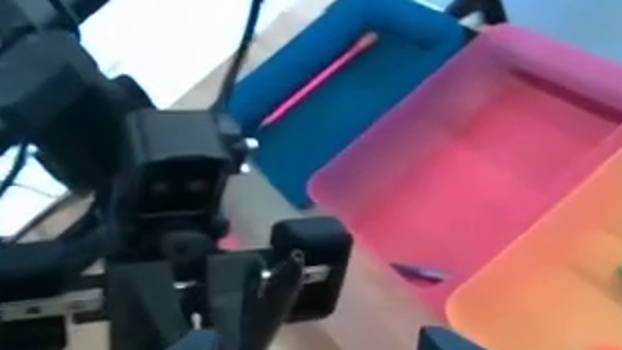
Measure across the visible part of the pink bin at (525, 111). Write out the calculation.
True size: about 26.0 cm
Opposite edges: (370, 251), (583, 55)
Size in the image = sqrt((583 - 370)^2 + (251 - 55)^2) = 289 px
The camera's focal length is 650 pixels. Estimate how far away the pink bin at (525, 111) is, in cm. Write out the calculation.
Distance from the camera = focal length * true size / size in the image = 650 * 26.0 / 289 = 58.5 cm
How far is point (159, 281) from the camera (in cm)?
30.4
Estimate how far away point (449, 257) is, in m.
0.579
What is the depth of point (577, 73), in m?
0.583
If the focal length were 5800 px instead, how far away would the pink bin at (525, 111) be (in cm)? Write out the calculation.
Distance from the camera = focal length * true size / size in the image = 5800 * 26.0 / 289 = 521.8 cm
